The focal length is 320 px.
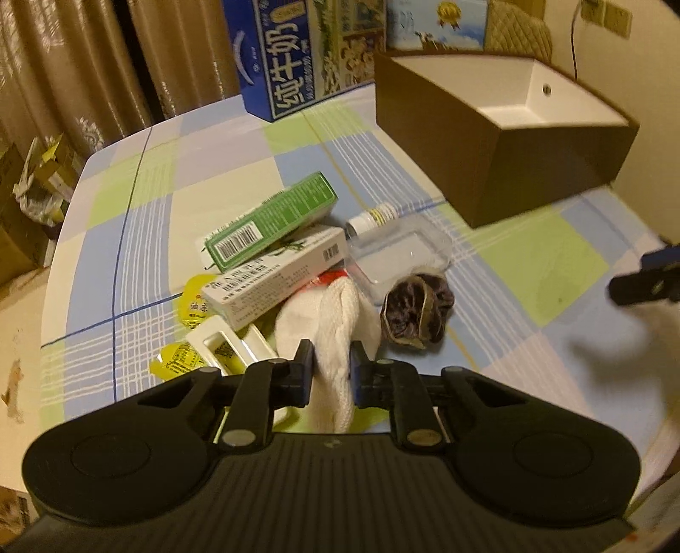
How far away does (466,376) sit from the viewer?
8.9cm

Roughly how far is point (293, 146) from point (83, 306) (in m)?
0.345

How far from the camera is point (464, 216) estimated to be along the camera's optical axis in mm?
317

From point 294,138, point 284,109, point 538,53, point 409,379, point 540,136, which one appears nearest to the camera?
point 409,379

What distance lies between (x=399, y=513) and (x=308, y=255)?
0.221 meters

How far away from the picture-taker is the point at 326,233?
0.901 feet

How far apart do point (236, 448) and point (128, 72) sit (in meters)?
1.559

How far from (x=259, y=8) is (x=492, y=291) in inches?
18.03

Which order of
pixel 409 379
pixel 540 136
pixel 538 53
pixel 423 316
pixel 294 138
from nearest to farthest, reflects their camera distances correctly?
pixel 409 379 → pixel 423 316 → pixel 540 136 → pixel 294 138 → pixel 538 53

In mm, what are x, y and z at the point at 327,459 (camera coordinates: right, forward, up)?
(-1, 55, -37)

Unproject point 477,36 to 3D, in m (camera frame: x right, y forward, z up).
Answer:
(0.271, 0.428, 0.440)

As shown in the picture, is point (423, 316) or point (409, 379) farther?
point (423, 316)

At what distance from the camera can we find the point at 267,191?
367 millimetres

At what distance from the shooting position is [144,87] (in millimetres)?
1102

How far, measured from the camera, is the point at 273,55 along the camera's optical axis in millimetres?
389

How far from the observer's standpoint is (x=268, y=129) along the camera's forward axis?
462 mm

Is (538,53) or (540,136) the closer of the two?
(540,136)

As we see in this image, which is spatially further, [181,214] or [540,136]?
[181,214]

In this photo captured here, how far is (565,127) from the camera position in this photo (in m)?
0.226

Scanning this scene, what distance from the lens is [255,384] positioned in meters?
0.085

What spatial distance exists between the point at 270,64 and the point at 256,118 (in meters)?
0.110

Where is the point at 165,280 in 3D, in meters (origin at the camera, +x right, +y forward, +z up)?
(-0.172, 0.295, -0.010)

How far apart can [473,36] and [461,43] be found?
0.029 meters
